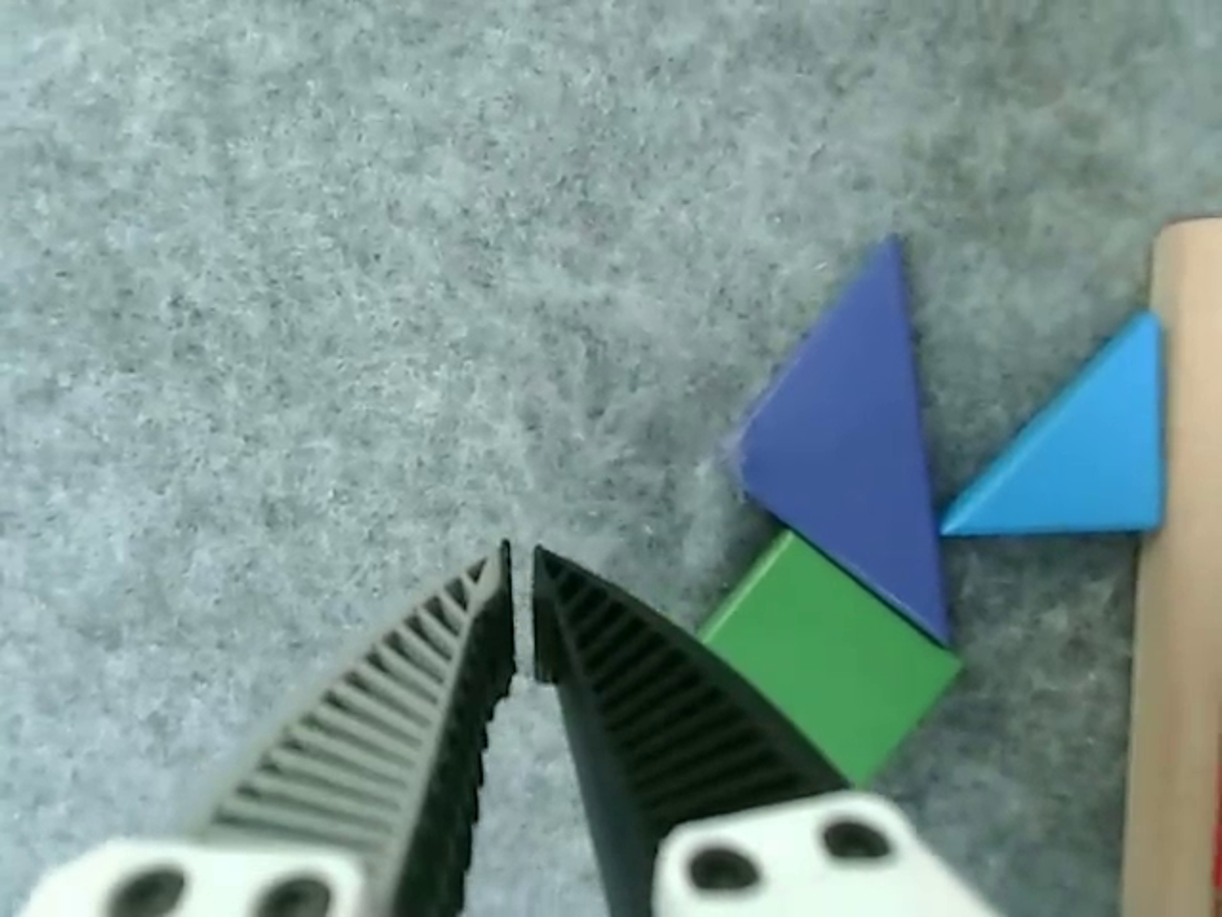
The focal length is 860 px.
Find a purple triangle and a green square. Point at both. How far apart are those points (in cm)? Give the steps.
Purple triangle: pixel (850, 449), depth ≈ 13.8 cm
Green square: pixel (831, 652), depth ≈ 13.8 cm
Gap across the image ≈ 3.3 cm
Depth gap = 13.8 − 13.8 = 0.0 cm
Distance = √(gap across the image² + depth gap²) = √(3.3² + 0.0²) = 3.3 cm
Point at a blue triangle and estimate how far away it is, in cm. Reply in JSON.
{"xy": [1079, 461], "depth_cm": 13.6}
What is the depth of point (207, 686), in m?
0.158
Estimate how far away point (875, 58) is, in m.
0.147
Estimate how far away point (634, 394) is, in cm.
15.1
